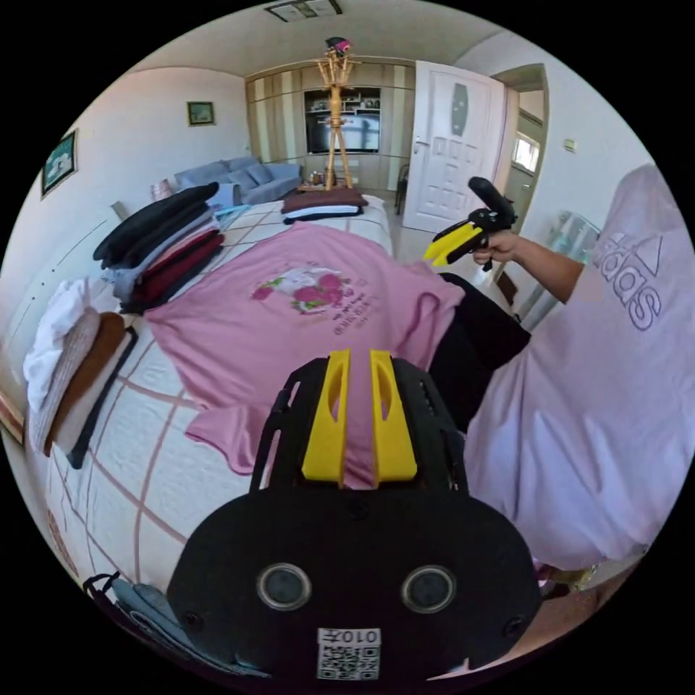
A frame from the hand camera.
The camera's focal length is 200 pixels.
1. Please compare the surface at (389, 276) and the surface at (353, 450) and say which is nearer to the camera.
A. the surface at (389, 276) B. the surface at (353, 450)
B.
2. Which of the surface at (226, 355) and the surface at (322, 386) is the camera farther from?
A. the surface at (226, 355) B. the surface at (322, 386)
A.
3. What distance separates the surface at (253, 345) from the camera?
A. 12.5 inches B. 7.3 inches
A.
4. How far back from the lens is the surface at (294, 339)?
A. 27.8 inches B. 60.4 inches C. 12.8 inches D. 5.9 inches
C.
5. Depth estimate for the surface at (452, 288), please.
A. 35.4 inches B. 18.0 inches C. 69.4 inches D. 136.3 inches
B.
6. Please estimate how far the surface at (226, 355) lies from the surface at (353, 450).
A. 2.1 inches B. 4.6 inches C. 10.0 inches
C.
